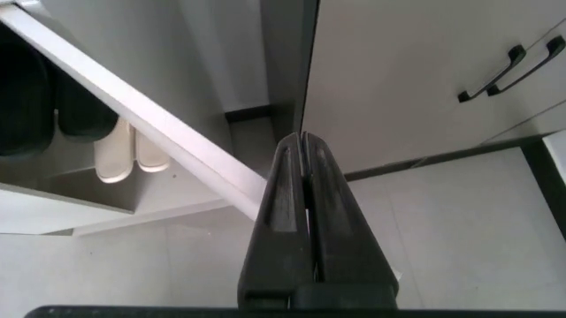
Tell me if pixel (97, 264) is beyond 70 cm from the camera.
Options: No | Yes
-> Yes
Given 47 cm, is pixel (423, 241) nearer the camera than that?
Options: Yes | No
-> No
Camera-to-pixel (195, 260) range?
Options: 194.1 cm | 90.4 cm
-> 90.4 cm
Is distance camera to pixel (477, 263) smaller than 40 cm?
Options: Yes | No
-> No
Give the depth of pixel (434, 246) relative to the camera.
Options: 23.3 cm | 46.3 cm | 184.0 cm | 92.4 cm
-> 92.4 cm
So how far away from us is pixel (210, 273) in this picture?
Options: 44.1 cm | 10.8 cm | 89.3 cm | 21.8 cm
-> 89.3 cm
